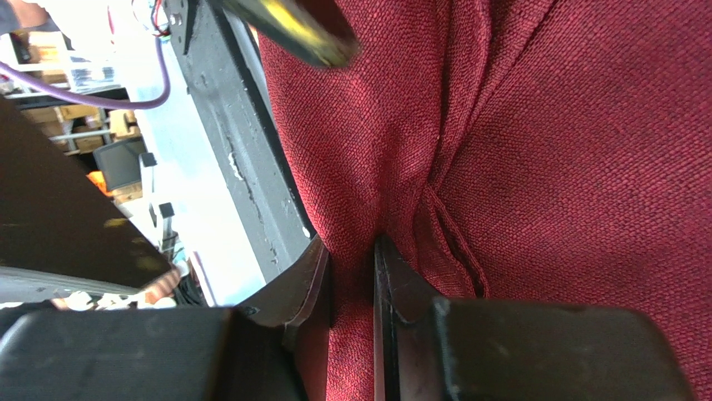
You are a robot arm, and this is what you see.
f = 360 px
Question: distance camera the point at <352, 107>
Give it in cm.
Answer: Around 11.0 cm.

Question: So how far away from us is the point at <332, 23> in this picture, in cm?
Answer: About 5.2 cm from the camera.

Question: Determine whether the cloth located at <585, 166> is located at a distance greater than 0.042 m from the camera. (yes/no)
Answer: yes

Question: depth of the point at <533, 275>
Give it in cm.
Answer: Close to 11.0 cm.

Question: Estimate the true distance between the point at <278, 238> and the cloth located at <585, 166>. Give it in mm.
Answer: Around 224 mm.

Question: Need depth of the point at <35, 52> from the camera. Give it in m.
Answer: About 3.698 m from the camera.

